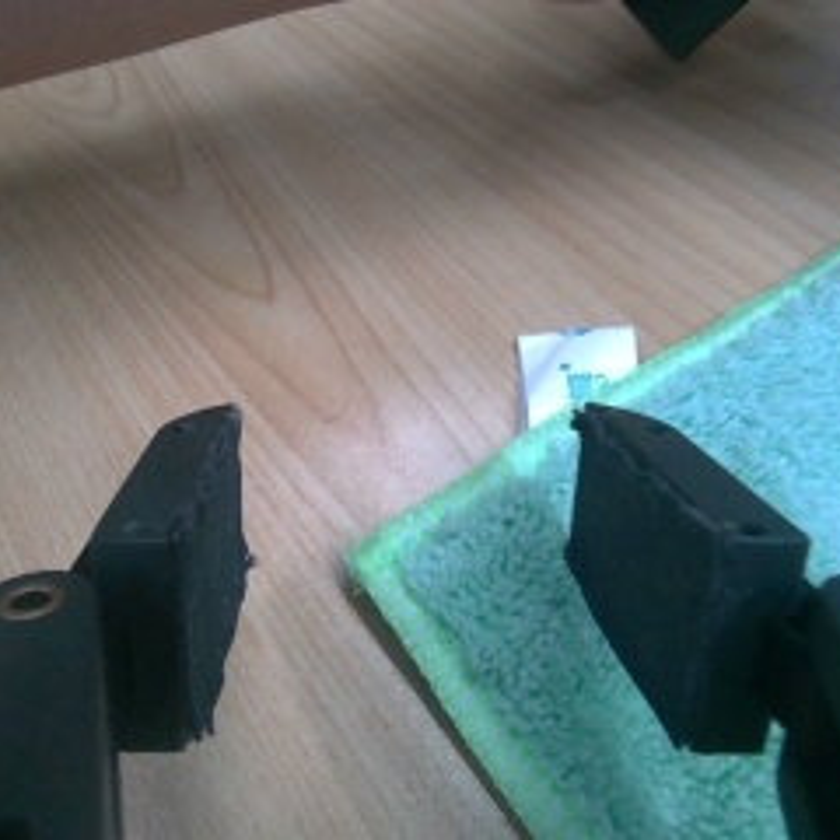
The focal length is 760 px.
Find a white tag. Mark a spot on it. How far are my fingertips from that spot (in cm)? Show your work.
Where the fingertips would meet: at (405, 463), depth ~ 11.2 cm
White tag: at (575, 358), depth ~ 13.9 cm
Ahead = object depth - fingertip depth = 13.9 - 11.2 = 2.7 cm
Right of the fingertips ~ 3.3 cm
Down from the fingertips ~ -1.8 cm
Straight-line distance = sqrt(ahead**2 + right**2 + down**2) = sqrt(2.7**2 + 3.3**2 + (-1.8)**2) = 4.6 cm
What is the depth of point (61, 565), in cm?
12.2
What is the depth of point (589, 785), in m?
0.100
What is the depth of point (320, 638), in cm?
11.3
